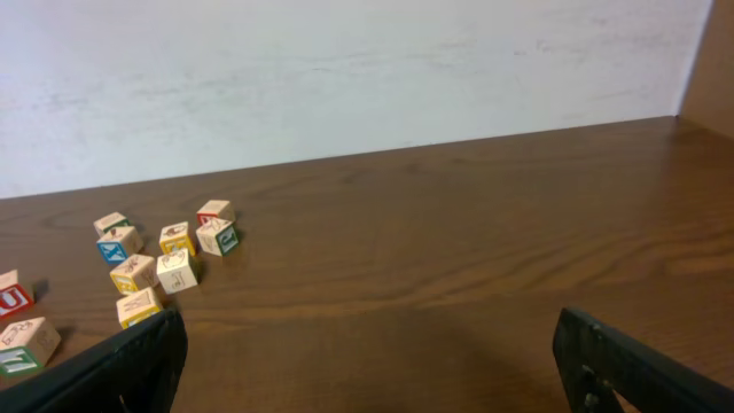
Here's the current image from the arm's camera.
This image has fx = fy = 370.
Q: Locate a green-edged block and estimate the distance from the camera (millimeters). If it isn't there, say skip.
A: <24, 343>, 293 millimetres
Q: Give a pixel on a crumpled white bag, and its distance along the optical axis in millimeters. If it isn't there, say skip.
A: skip
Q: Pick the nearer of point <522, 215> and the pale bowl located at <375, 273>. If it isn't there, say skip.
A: skip
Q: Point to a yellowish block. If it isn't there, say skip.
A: <137, 309>
